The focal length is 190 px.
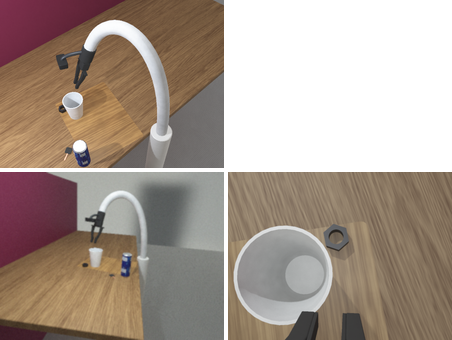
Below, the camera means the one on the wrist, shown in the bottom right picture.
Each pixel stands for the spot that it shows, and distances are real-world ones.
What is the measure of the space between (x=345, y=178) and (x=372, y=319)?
0.21 metres

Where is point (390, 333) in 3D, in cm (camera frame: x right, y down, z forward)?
(7.0, 10.7, 26.6)

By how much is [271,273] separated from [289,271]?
42mm

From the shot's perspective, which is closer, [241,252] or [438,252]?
[241,252]

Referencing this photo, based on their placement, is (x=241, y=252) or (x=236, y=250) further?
(x=236, y=250)

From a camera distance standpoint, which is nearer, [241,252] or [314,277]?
[241,252]

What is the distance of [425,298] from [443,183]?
0.568ft

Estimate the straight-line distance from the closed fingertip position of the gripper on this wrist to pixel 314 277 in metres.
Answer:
0.14

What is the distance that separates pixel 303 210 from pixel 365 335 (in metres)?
0.20

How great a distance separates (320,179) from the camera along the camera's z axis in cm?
28.9

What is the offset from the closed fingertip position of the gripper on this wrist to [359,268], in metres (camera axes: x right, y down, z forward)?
(0.034, -0.026, 0.144)

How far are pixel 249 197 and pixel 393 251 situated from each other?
0.23 metres

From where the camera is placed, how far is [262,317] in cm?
16.4

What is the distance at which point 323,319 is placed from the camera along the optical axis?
268 mm

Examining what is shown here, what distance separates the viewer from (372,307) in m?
0.27

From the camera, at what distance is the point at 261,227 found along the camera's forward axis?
0.28m

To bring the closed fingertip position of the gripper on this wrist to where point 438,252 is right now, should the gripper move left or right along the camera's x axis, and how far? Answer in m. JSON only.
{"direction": "right", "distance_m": 0.148}

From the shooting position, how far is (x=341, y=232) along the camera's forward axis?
0.26m

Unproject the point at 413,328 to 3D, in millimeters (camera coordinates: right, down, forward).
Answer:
(102, 100, 267)

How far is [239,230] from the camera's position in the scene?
0.921ft

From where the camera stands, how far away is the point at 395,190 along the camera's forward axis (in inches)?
11.28

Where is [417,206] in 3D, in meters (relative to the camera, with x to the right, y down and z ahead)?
(0.114, -0.074, 0.284)

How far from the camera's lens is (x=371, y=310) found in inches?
10.58

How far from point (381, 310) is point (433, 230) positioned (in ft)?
0.46
